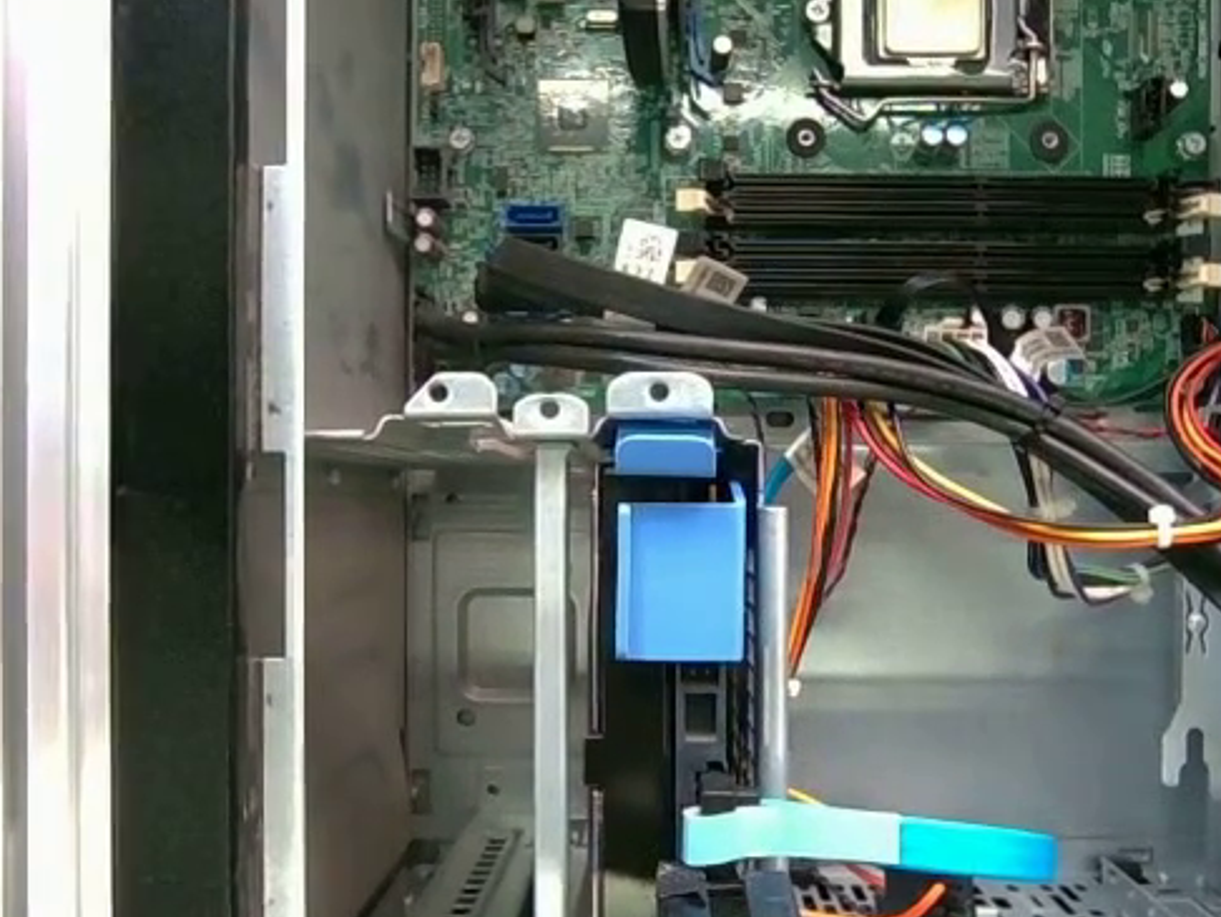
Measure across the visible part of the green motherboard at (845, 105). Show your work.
Actual size ≈ 24.5 cm
Edge pixels: (418, 105), (1209, 105)
Apparent size = 1209 - 418 = 791 px
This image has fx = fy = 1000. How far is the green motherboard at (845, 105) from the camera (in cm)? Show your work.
Distance from the camera = focal length · actual size / apparent size = 1000 · 24.5 / 791 = 31.0 cm
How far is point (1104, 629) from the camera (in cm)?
32.3
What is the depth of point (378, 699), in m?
0.280
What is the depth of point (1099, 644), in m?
0.323
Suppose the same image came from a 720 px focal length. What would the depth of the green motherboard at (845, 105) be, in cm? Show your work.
Distance from the camera = focal length · actual size / apparent size = 720 · 24.5 / 791 = 22.3 cm
